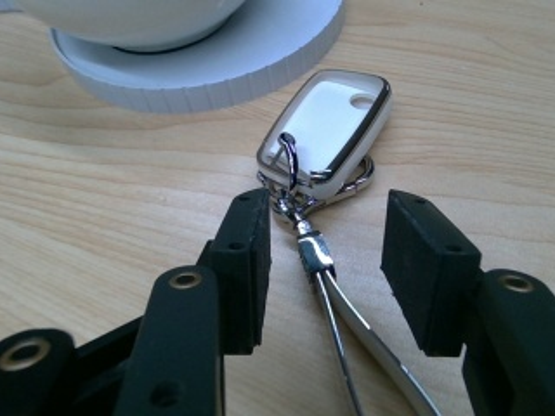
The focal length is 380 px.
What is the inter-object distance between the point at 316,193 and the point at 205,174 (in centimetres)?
5.3

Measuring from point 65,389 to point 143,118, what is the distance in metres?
0.153

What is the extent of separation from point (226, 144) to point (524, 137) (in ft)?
0.434

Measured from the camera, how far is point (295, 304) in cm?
13.1

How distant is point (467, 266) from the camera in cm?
7.0

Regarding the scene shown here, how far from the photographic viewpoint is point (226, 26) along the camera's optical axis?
0.649 feet

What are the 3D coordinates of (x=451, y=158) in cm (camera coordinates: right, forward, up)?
(7.5, 15.7, 2.1)

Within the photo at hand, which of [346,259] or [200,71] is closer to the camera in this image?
[346,259]

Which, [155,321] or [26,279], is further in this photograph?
[26,279]

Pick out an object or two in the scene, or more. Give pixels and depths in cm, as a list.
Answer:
- fob [325, 130]: 14.9 cm

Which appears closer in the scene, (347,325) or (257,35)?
(347,325)

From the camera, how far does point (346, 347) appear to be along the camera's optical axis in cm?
12.2

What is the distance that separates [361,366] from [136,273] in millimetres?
88

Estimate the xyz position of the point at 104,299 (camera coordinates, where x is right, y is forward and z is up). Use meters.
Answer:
(-0.062, 0.140, -0.033)

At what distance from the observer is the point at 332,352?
0.399ft

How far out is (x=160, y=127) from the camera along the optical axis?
184 mm

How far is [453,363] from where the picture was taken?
0.116m

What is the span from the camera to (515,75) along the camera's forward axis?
0.588ft
